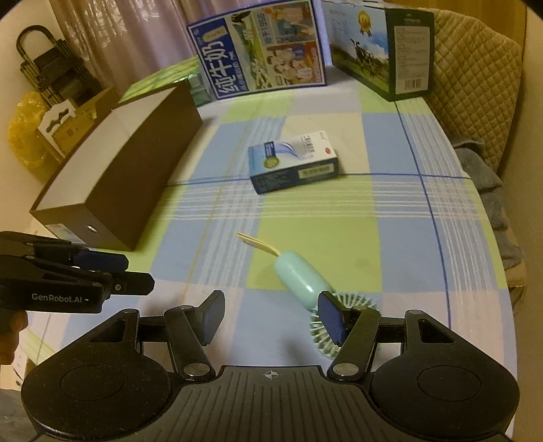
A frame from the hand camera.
Question: I need to know: is the spot at <450, 148> nearer the camera than the spot at <348, 125> is? Yes or no?
Answer: yes

Question: How far does the spot at <462, 131> sit from the green cow-print box at <379, 51>? Measure in inches.
Answer: Roughly 16.7 inches.

Question: Checking: how far is the spot at <406, 247> from my camera right now? Measure in inches.
Answer: 10.4 inches.

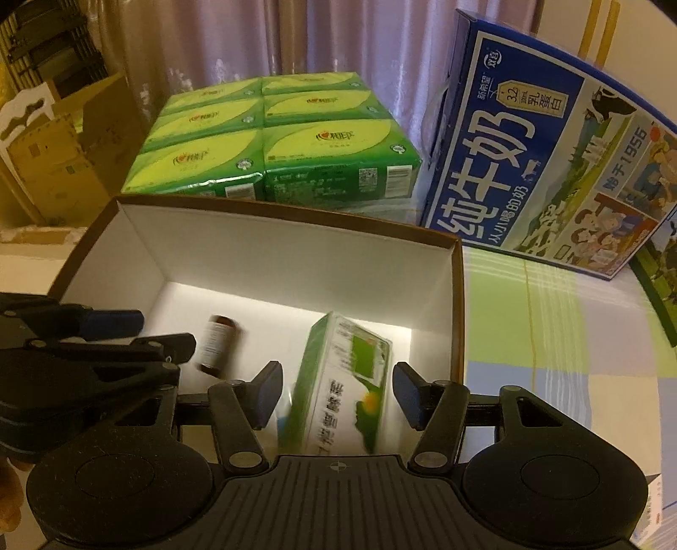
Question: I need to know: is the spot at <352, 268> nearer the camera than the checked tablecloth at <549, 339> is? Yes or no?
Answer: yes

Question: How far does the white box at <274, 250> sit from the spot at <441, 308>? Measure in inches.
Answer: Roughly 4.5 inches.

Question: Checking: how far is the brown bottle at <216, 345> from my camera right now? Measure in inches.
Answer: 9.7 inches.

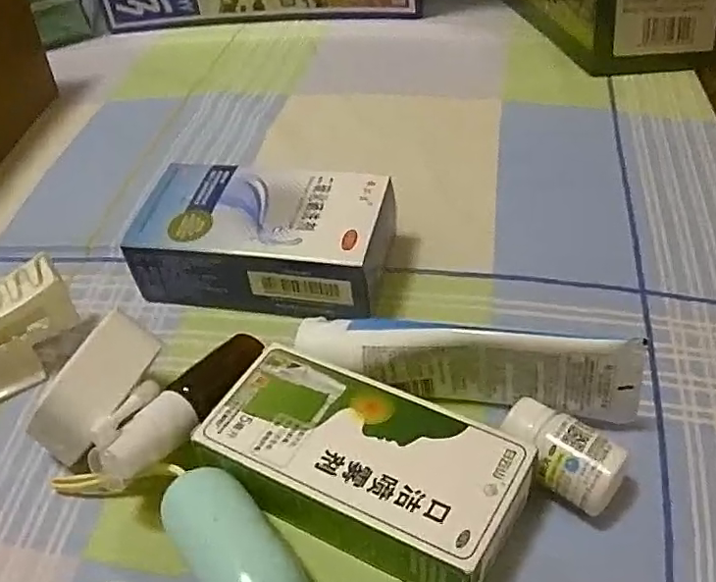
Question: I need to know: is the green-white carton at <363, 475> nearer the camera than the spot at <117, 147> is? Yes or no?
Answer: yes

Question: How far does the spot at <457, 60> sit from the small white bottle at <579, 455>? Measure in inches.
Answer: Roughly 14.1 inches.

Question: Checking: how far is the small white bottle at <579, 455> from my camera right now? Measure in inches.
Answer: 9.9 inches.

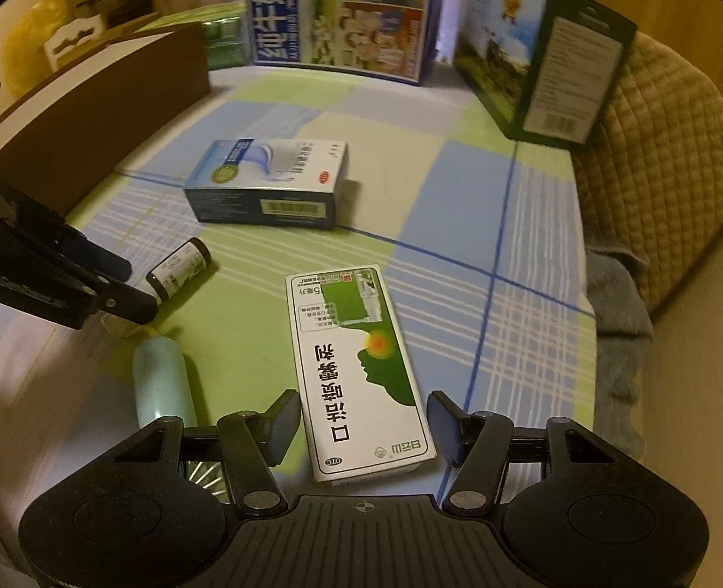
Question: I need to know: is the bottle at <180, 267> nearer the camera than the spot at <351, 324> is? Yes or no?
Answer: no

Question: How far does the spot at <333, 173> sit from the bottle at <180, 267>? Measure in inches.
Answer: Roughly 4.9 inches.

Question: Checking: how far is the pale teal cylinder at <161, 380> from my camera right now? Measure in inches.
Answer: 6.3 inches.

